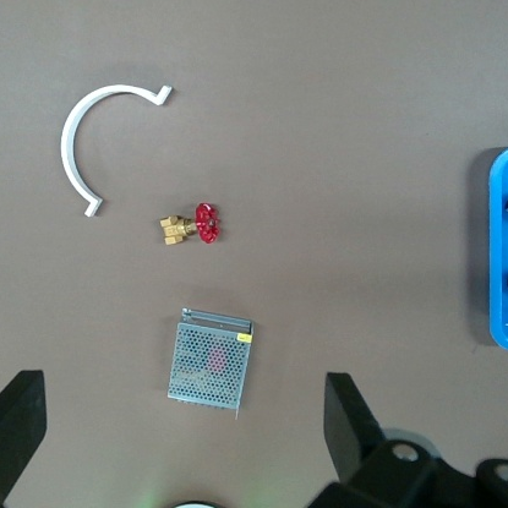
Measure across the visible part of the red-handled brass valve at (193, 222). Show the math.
Physical size ≈ 7.6 cm
Endpoints: (160, 224), (218, 222)
Apparent size = sqrt((218 - 160)^2 + (224 - 222)^2) = 58 px
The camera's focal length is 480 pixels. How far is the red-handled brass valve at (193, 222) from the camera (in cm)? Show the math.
Distance from the camera = focal length * physical size / apparent size = 480 * 7.6 / 58 = 62.9 cm
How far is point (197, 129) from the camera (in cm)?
62.1
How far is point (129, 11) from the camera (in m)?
0.60
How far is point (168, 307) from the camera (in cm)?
66.3
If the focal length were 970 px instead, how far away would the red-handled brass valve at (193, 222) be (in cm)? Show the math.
Distance from the camera = focal length * physical size / apparent size = 970 * 7.6 / 58 = 127.1 cm
